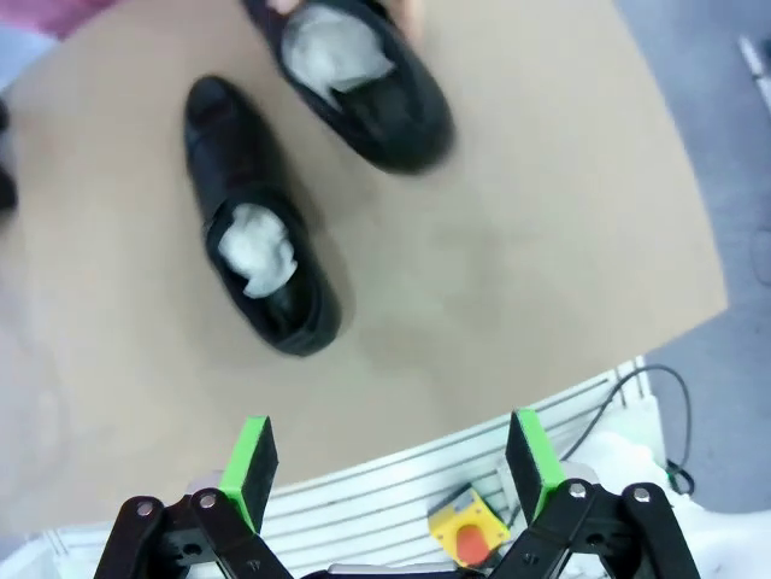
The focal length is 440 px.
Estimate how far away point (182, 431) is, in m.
0.39
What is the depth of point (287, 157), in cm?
38.0
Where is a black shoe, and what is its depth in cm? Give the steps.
Pixel: (234, 157)
Endpoints: (205, 235), (291, 202)
Span in pixels = √((291 − 205)² + (235 − 202)²) = 92 px
Real span ≈ 6.8 cm
Depth = focal length × real span / span in pixels = 440 × 6.8 / 92 = 32.5 cm
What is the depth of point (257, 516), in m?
0.11
